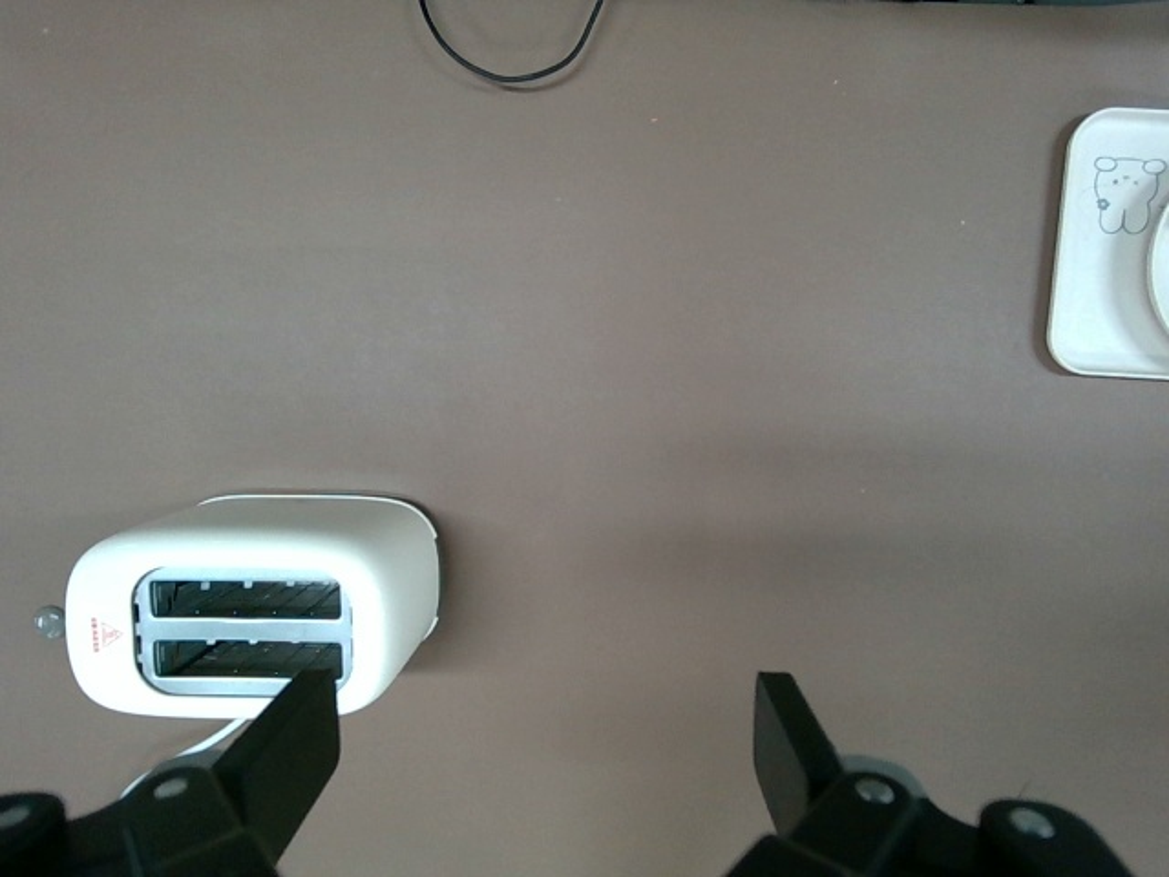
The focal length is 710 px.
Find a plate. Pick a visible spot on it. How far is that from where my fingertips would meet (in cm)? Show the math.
Where the fingertips would meet: pixel (545, 714), depth ≈ 16.4 cm
Plate: pixel (1105, 329), depth ≈ 60.4 cm
Ahead = object depth − fingertip depth = 60.4 − 16.4 = 44.0 cm
Right of the fingertips ≈ 45.5 cm
Down from the fingertips ≈ -16.3 cm
Total distance = √(ahead² + right² + down²) = √(44.0² + 45.5² + (-16.3)²) = 65.4 cm
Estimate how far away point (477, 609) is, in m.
0.63
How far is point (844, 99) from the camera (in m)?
0.59
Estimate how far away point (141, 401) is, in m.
0.62
